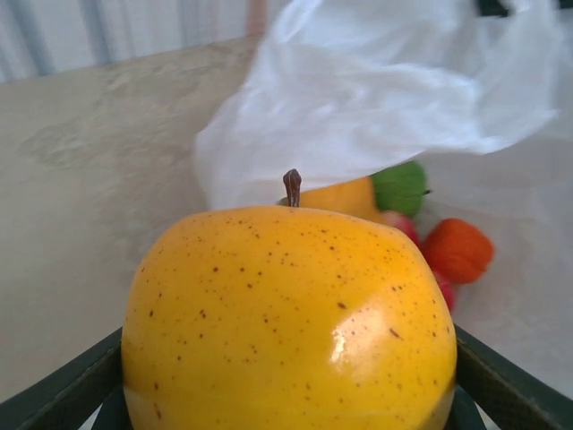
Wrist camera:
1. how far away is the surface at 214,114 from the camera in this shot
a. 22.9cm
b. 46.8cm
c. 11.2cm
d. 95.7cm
b. 46.8cm
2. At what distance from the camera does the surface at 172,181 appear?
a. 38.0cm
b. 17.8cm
a. 38.0cm
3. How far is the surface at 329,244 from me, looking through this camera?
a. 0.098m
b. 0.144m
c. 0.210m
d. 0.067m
d. 0.067m
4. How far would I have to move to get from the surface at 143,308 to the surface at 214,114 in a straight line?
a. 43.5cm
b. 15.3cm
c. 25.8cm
a. 43.5cm
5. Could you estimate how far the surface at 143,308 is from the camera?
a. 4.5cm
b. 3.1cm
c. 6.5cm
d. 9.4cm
c. 6.5cm
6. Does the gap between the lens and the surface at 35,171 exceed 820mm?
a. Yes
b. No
b. No
